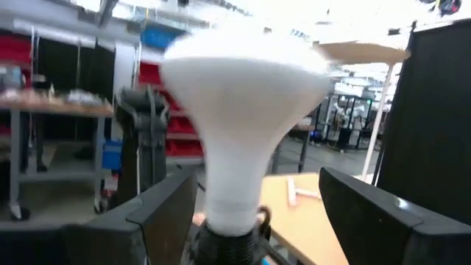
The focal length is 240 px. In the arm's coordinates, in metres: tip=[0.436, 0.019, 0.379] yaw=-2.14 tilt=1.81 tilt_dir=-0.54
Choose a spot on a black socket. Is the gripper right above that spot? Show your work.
Black socket: at (224, 246)
Going straight down, the gripper lands at: (259, 173)
Offset right in the image ~ -0.013 m
Offset up in the image ~ 0.012 m, ignoring height (the point only appears below the landing spot because of the viewpoint)
Image right, in the arm's axes = (cos(yaw), sin(yaw)) = (cos(-2.14), sin(-2.14)) = (-0.539, -0.842)
Image up, in the arm's axes = (-sin(yaw), cos(yaw)) = (0.842, -0.539)
Move = offset right * image right + offset up * image up = -0.013 * (-0.539, -0.842) + 0.012 * (0.842, -0.539) = (0.017, 0.004) m
Target = tip + move = (0.436, 0.019) + (0.017, 0.004) = (0.453, 0.023) m
Length of the move = sqrt(0.017**2 + 0.004**2) = 0.017 m
Lined up (within 0.02 m)? 0.017 < 0.02, so yes
